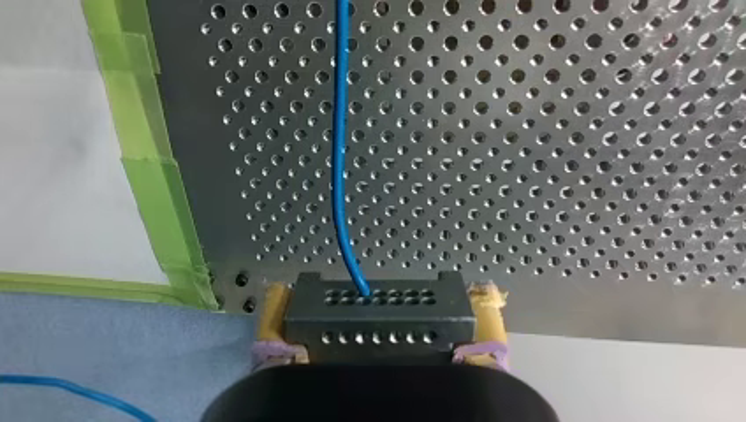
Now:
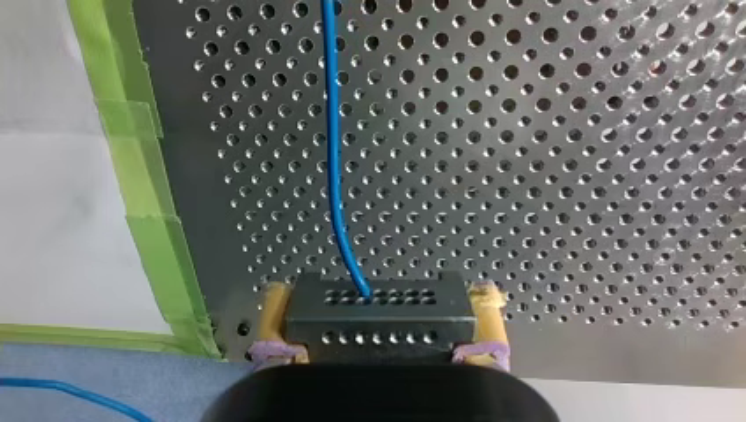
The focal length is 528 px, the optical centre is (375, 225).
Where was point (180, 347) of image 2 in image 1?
[177, 298]
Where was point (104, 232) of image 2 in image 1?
[100, 176]
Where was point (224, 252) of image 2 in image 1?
[222, 198]
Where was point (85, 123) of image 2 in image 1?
[79, 58]
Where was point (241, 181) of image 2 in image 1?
[241, 123]
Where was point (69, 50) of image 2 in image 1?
out of view
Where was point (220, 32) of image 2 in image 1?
out of view
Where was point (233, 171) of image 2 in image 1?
[232, 111]
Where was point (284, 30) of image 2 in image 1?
out of view
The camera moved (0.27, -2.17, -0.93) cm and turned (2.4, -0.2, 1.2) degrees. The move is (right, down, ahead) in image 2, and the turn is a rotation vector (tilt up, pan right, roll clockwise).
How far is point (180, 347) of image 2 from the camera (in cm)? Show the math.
In image 1: (177, 298)
Lens distortion: small
Without the rotation = (177, 298) rotated by (-2.4, 0.2, -1.2) degrees = (180, 325)
Disparity in y = 325 - 347 = -22 px
Pixels from centre = 325 - 225 = 100 px
Depth = (focal length × move down - pixels from centre × move ahead) / disparity = (528 × (-2.17) - 100 × (-0.93)) / (-22) = (-1145.76 - (-93)) / (-22) = -1052.76 / (-22) = 47.9 cm
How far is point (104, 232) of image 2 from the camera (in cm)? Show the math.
In image 1: (100, 176)
Lens distortion: small
Without the rotation = (100, 176) rotated by (-2.4, 0.2, -1.2) degrees = (102, 204)
Disparity in y = 204 - 232 = -28 px
Pixels from centre = 204 - 225 = -21 px
Depth = (focal length × move down - pixels from centre × move ahead) / disparity = (528 × (-2.17) - (-21) × (-0.93)) / (-28) = (-1145.76 - 19.53) / (-28) = -1165.29 / (-28) = 41.6 cm
